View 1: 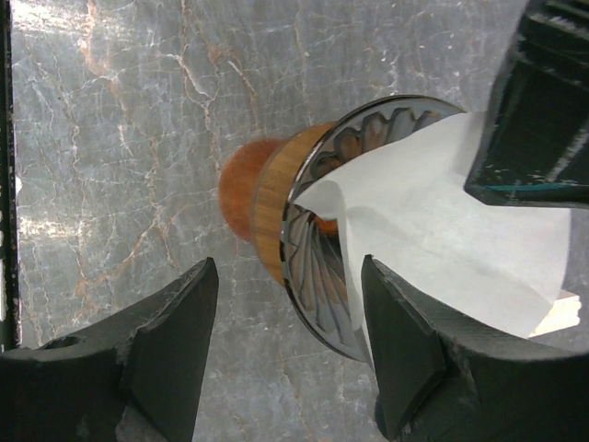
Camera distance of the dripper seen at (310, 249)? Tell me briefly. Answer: It's 0.154 m away.
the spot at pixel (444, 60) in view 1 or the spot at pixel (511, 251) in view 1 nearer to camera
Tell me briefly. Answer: The spot at pixel (511, 251) in view 1 is closest.
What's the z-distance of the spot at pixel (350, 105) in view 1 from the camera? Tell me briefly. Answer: 0.356 m from the camera.
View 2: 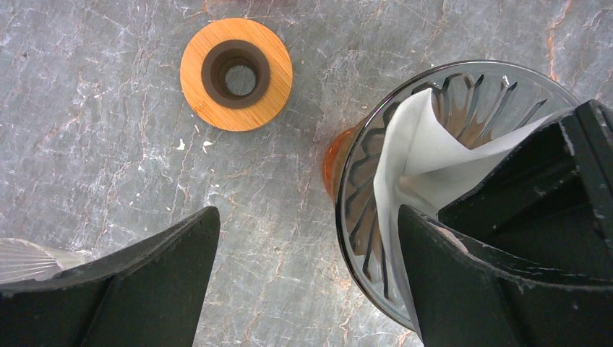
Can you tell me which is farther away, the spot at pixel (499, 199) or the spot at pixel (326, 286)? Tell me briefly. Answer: The spot at pixel (326, 286) sits farther back.
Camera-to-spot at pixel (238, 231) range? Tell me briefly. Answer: It's roughly 0.313 m from the lens.
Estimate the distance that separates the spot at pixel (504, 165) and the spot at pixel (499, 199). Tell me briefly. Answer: 0.016 m or so.
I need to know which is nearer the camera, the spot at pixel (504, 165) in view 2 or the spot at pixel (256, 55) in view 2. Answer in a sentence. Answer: It looks like the spot at pixel (504, 165) in view 2 is nearer.
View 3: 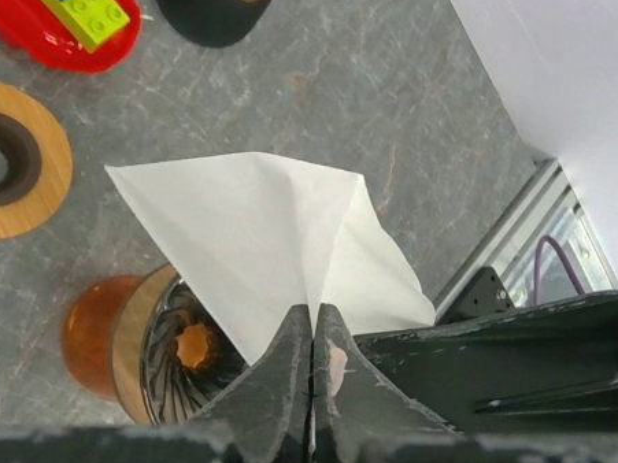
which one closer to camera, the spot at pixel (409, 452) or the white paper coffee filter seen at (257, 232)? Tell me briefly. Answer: It's the spot at pixel (409, 452).
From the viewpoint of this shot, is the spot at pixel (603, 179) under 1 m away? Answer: yes
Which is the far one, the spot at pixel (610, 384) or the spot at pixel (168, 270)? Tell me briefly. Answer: The spot at pixel (168, 270) is further.
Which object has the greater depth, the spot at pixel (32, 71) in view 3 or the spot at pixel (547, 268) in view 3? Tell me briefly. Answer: The spot at pixel (547, 268) in view 3, it's more distant.
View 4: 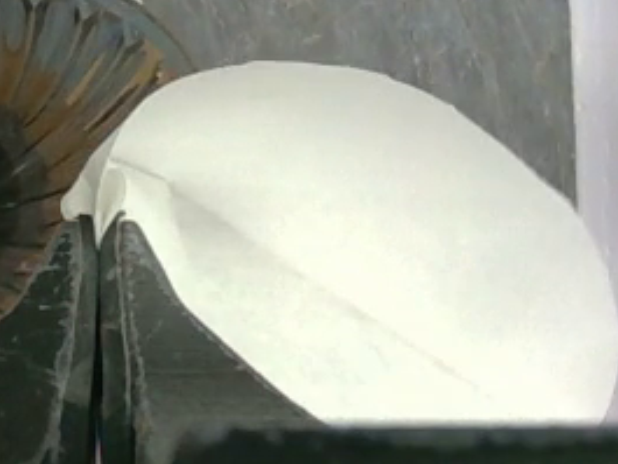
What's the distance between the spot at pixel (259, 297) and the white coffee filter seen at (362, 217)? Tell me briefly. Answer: Close to 0.021 m.
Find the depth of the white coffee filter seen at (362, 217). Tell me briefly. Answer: It's roughly 0.161 m from the lens.
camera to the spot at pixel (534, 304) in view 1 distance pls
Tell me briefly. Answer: Its depth is about 0.159 m.
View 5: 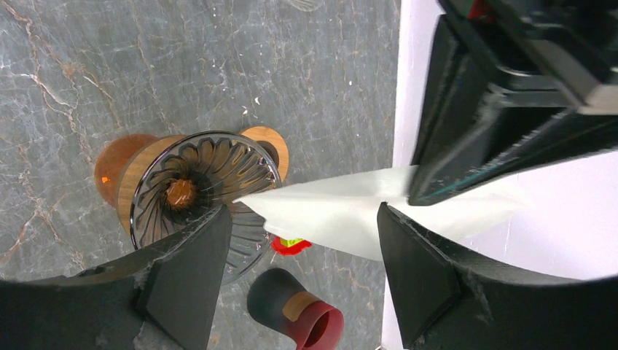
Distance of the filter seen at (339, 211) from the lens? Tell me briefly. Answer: 0.164 m from the camera.
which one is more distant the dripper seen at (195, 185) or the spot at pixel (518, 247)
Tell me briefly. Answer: Looks like the spot at pixel (518, 247).
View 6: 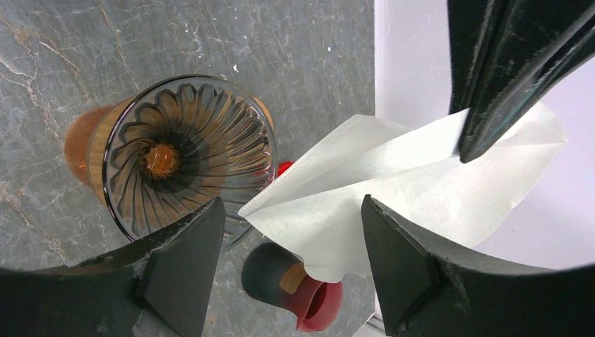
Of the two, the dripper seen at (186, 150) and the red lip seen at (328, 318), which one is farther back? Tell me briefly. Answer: I'd go with the red lip.
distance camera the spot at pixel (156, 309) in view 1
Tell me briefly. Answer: 0.094 m from the camera.
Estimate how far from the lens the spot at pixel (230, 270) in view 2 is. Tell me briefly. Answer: 0.316 m.
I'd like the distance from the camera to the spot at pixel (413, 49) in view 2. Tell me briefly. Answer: That's 0.309 m.
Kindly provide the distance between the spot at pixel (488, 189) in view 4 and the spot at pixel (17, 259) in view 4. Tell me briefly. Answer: The distance is about 0.150 m.
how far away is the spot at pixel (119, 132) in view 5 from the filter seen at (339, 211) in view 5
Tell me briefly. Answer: About 0.289 m, straight-line.
